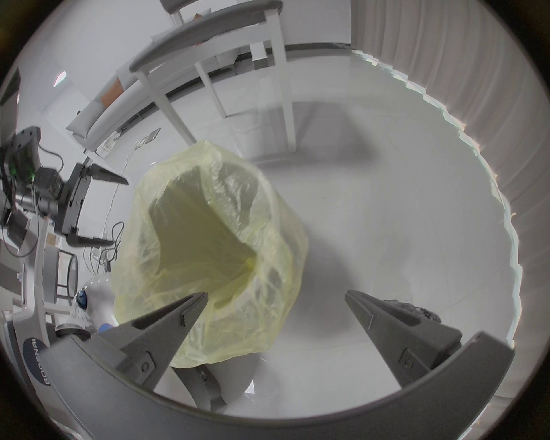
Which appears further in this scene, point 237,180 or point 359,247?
point 359,247

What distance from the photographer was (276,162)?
19.34 inches

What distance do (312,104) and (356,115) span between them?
0.707 feet

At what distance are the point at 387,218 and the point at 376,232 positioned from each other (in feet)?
0.190

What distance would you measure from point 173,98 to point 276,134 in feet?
5.460

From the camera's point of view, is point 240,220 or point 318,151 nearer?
point 240,220

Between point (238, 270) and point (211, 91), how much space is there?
0.792m

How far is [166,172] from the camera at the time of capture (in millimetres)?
202

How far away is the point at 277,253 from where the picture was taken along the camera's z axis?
14.0cm

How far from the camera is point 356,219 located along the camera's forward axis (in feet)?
1.221

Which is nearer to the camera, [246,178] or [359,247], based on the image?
[246,178]

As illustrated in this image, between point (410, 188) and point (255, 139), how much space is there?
1.964ft

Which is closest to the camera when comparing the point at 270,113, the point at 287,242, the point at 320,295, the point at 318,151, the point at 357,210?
the point at 287,242

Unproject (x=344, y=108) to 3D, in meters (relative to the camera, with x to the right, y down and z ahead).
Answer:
(0.328, -0.528, 0.559)

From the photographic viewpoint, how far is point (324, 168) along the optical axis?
0.449 metres

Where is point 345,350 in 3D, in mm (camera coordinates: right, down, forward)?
(170, 310, 261)

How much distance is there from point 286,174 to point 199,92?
4.434 feet

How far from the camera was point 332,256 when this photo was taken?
1.153 ft

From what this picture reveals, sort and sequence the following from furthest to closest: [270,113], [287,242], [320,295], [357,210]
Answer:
1. [270,113]
2. [357,210]
3. [320,295]
4. [287,242]

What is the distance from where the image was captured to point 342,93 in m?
0.617

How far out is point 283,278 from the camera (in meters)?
0.135

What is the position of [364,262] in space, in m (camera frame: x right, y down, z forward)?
(0.225, 0.106, 0.330)

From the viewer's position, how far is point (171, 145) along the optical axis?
695mm
